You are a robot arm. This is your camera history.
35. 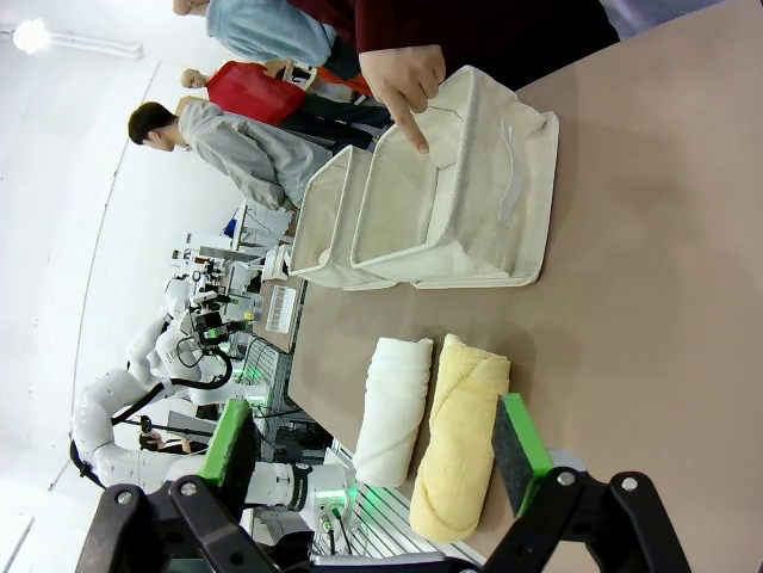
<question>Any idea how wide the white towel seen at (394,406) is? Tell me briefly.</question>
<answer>8.2 centimetres, roughly.</answer>
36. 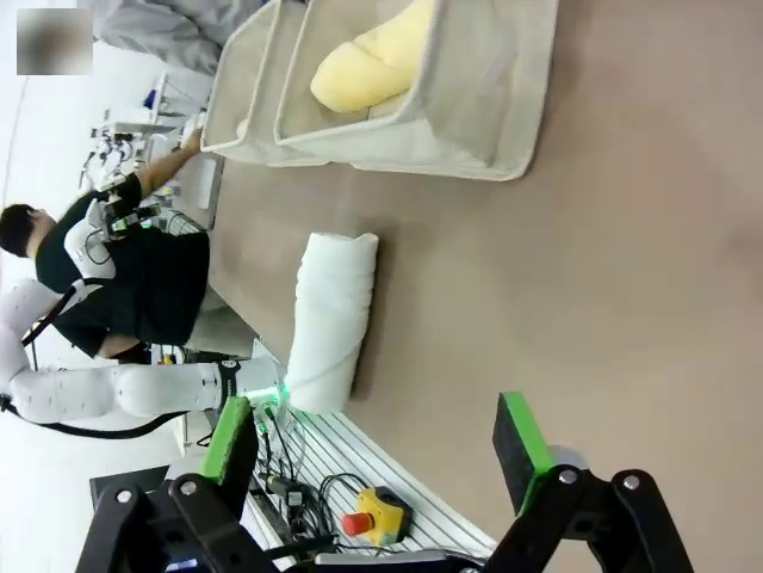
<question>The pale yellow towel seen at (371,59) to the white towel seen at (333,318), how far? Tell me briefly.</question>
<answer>Just about 28.1 centimetres.</answer>
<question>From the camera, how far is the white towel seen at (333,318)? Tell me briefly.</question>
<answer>Maybe 47.0 centimetres.</answer>
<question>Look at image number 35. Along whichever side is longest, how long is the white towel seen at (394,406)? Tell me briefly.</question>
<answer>around 20.6 centimetres</answer>
